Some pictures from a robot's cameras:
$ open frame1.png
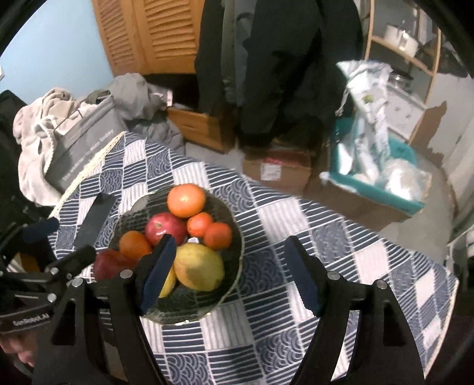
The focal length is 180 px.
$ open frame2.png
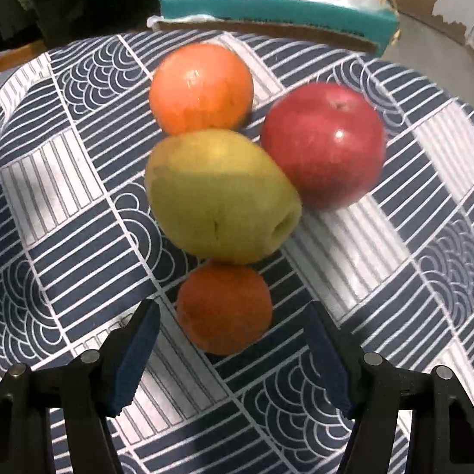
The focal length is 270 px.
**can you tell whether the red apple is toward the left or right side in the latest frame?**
right

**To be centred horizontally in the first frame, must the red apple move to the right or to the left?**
right

